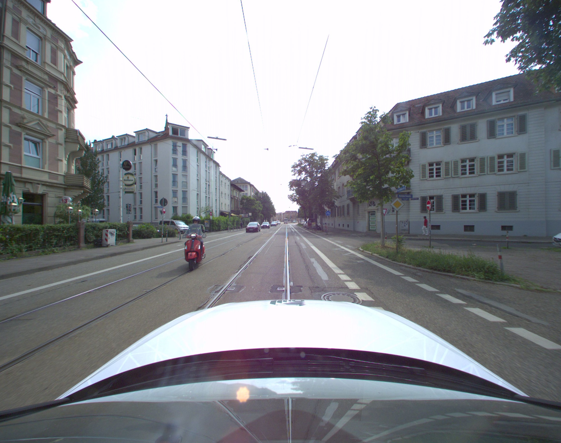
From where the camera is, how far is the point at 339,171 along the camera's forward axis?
1141 cm

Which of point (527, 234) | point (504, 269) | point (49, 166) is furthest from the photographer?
point (527, 234)

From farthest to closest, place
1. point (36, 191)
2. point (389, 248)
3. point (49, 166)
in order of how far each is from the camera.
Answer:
point (49, 166) > point (36, 191) > point (389, 248)

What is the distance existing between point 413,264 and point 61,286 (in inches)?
398

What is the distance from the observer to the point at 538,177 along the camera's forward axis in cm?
1755

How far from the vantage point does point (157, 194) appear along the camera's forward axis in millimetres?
35809

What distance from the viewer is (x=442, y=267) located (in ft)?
21.1

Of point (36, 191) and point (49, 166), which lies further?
point (49, 166)

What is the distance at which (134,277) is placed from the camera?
585 centimetres

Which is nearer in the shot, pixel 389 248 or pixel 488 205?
pixel 389 248

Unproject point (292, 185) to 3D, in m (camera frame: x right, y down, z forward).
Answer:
(1.32, -5.59, 34.34)

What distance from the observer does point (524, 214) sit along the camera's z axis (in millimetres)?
17933

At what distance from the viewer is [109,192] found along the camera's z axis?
40.9m

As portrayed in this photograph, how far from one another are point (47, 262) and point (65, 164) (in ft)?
42.3

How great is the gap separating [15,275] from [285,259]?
8.53 meters

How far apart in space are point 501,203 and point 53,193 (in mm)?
36115

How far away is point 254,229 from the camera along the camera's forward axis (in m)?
29.6

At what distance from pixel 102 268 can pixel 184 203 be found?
103ft

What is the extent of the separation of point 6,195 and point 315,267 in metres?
18.9

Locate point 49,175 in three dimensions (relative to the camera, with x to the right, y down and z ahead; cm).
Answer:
(-1671, -318, 1495)

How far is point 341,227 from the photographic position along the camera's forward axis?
112 ft

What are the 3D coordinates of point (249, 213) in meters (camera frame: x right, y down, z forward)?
(-11.25, -2.29, 68.21)
